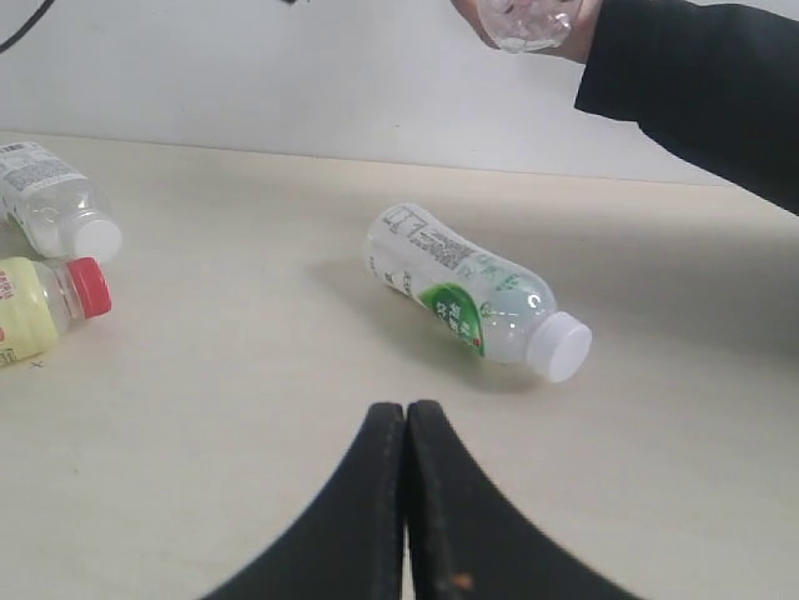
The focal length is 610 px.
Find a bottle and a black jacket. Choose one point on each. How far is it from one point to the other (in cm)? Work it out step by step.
Bottle: pixel (495, 303), depth ≈ 36.4 cm
Black jacket: pixel (705, 75), depth ≈ 38.9 cm
Offset across the image ≈ 19.6 cm
Depth offset = 38.9 − 36.4 = 2.5 cm
Total distance = √(offset across the image² + depth offset²) = √(19.6² + 2.5²) = 19.8 cm
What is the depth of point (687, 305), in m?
0.487
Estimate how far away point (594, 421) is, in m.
0.382
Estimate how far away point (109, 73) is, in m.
0.696
